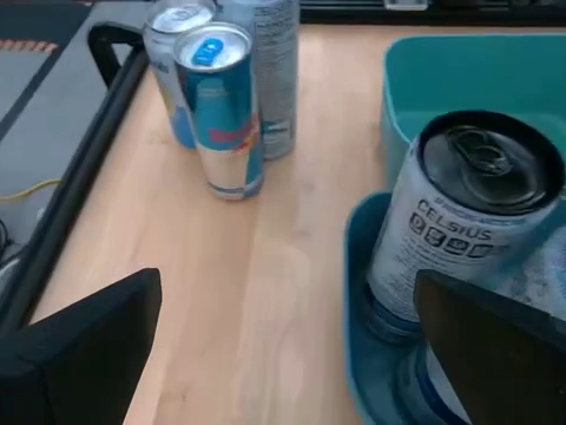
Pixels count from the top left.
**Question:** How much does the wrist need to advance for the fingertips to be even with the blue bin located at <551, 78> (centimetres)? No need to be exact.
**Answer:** 27 cm

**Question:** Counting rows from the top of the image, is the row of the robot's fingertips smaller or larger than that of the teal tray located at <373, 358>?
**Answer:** smaller

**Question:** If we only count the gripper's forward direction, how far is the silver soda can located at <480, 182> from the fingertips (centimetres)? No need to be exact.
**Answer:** 4 cm

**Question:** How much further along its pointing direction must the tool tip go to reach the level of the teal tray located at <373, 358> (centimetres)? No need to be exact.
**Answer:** 11 cm

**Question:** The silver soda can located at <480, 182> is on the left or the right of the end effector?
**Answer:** right

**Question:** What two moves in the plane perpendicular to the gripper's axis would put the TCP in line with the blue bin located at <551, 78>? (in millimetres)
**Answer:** right by 252 mm, up by 56 mm

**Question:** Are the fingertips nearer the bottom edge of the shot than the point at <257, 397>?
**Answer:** no

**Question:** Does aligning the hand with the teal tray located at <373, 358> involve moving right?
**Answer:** yes

